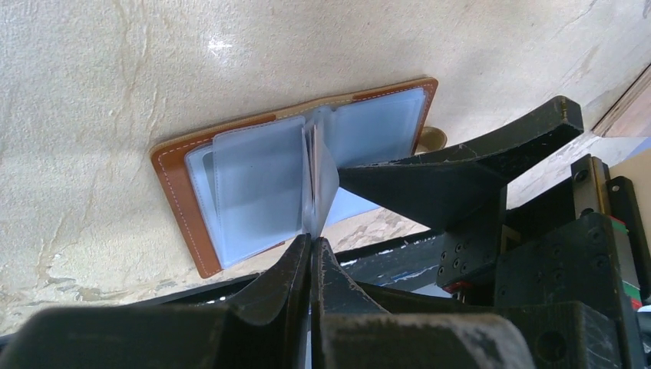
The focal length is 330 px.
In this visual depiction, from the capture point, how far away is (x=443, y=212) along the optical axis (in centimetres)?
19.1

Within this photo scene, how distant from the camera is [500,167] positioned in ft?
0.509

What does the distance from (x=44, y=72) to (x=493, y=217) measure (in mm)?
194

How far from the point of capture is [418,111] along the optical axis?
0.205 metres

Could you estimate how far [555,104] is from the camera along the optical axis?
0.456 ft

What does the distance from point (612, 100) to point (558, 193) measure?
310 mm

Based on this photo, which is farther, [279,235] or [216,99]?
[279,235]

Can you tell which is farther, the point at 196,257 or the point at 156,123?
the point at 196,257

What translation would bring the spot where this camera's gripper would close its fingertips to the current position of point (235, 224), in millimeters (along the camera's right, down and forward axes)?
(-48, -3, 45)

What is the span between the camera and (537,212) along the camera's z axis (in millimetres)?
155

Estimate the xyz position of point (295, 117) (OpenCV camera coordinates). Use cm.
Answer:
(-1.8, -3.5, 16.7)

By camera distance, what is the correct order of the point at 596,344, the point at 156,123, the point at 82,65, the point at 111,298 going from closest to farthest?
the point at 596,344, the point at 82,65, the point at 156,123, the point at 111,298

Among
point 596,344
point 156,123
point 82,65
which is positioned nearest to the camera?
point 596,344

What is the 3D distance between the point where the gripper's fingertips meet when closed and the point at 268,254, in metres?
0.105

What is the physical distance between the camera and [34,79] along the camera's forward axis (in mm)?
109

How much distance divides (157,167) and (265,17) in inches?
3.15

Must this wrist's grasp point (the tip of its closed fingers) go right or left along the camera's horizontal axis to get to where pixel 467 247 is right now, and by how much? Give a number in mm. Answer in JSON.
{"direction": "right", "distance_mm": 81}

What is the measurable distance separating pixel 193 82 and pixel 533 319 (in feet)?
0.478

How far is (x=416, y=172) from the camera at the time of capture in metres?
0.173

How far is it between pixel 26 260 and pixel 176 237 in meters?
0.064

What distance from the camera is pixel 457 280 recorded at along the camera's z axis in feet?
0.559

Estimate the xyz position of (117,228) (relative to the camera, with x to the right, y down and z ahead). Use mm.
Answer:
(-107, 21, 164)

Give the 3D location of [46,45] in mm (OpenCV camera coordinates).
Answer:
(-91, -45, 104)

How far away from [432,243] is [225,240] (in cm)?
25.4

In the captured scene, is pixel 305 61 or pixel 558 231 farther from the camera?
pixel 305 61

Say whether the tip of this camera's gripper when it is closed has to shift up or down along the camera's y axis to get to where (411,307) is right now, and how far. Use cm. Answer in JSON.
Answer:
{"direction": "down", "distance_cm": 2.0}

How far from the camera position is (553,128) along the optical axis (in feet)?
0.440
